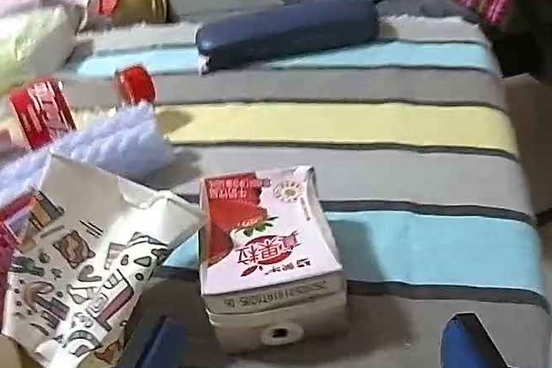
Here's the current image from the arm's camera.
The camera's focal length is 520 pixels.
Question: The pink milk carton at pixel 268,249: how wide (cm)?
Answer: 4.9 cm

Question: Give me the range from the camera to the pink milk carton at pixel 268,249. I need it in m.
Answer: 0.186 m

